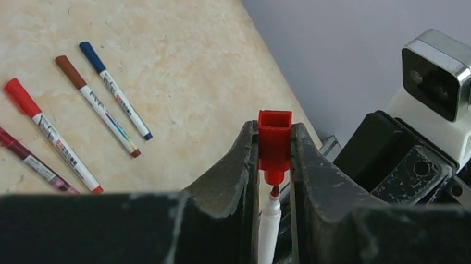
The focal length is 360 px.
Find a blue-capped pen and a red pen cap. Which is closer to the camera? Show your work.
Blue-capped pen: pixel (86, 47), depth ~ 42.9 cm
Red pen cap: pixel (14, 89), depth ~ 34.3 cm
Comparison: 34.3 < 42.9
Answer: red pen cap
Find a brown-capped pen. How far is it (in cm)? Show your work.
Location: (63, 62)
Opposite edges: (58, 56), (137, 156)
Span in pixels = sqrt((137 - 58)**2 + (156 - 56)**2) = 127 px
Real span ~ 14.1 cm
Distance = focal length * real span / span in pixels = 360 * 14.1 / 127 = 40.0 cm
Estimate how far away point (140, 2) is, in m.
0.552
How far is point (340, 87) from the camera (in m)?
0.797
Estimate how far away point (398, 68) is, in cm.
73.8
